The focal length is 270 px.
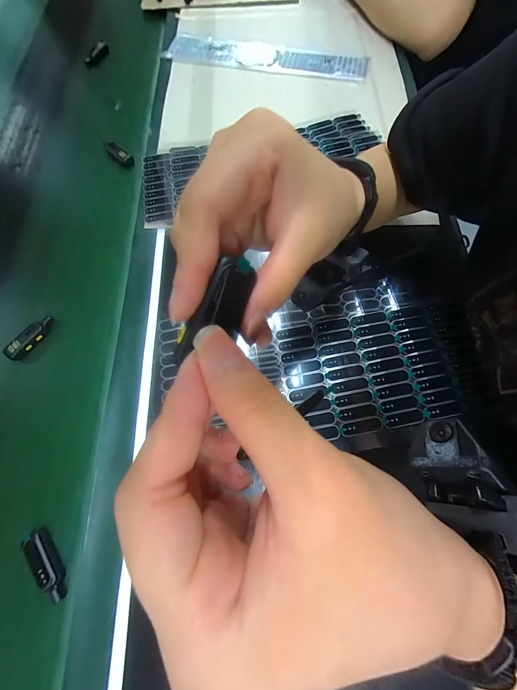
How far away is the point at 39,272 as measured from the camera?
1.095 m

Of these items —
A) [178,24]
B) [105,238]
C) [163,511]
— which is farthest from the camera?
[105,238]

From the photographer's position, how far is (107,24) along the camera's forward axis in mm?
502

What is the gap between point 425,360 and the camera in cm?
27.4

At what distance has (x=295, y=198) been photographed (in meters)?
0.104

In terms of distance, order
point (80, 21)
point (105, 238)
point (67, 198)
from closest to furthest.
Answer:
1. point (80, 21)
2. point (67, 198)
3. point (105, 238)

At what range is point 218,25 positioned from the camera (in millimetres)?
501

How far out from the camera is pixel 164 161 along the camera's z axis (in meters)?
0.369

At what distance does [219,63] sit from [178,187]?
0.278 m

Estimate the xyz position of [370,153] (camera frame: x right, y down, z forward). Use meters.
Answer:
(0.108, -0.183, 0.257)

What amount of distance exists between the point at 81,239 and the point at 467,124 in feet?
4.088

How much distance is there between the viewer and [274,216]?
0.358ft

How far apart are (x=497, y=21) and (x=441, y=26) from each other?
0.190m

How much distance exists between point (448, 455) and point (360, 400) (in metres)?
0.138

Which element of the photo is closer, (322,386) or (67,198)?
(322,386)

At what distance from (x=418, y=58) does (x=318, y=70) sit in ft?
0.498

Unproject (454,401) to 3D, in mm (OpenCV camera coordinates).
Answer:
(191, 55, 261)

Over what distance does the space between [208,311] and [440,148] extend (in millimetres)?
225

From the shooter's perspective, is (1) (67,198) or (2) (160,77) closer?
(2) (160,77)

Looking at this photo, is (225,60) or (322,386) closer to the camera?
(322,386)

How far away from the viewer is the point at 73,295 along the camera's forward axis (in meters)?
1.152

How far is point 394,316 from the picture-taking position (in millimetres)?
290

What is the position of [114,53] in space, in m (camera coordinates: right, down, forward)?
(-0.283, -0.572, 0.526)
